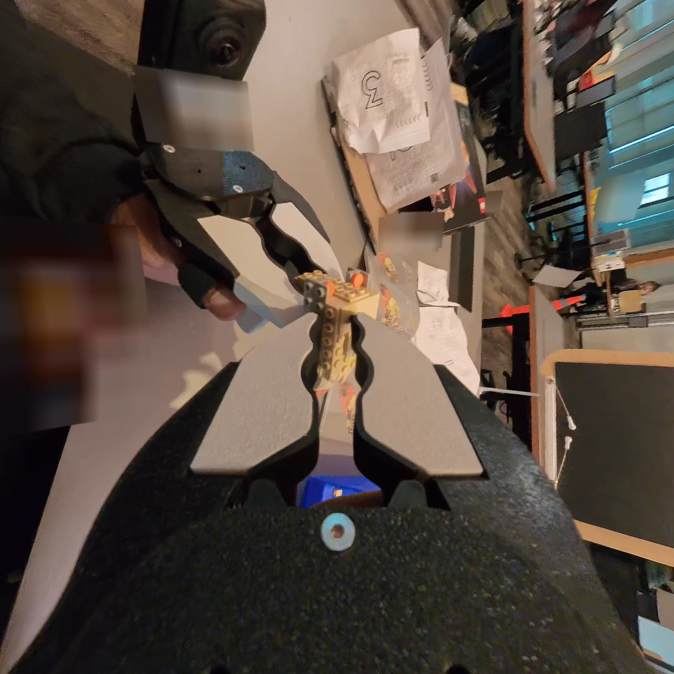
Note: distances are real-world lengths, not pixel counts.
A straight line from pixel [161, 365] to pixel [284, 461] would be 23.6 centimetres long.
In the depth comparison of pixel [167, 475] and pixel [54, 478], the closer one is pixel [167, 475].
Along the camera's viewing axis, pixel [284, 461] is 6.7 centimetres out.
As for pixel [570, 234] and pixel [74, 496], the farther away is pixel [570, 234].
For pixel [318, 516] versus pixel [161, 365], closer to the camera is pixel [318, 516].
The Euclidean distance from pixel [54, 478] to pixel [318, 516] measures 25.9 centimetres.
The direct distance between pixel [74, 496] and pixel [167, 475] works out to 23.3 centimetres.
